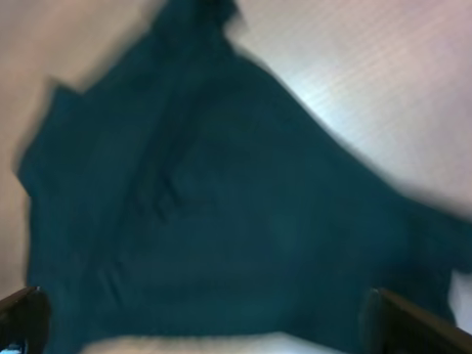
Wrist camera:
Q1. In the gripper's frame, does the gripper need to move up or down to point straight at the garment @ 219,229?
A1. down

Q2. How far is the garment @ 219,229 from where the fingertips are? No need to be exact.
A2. approx. 31 cm

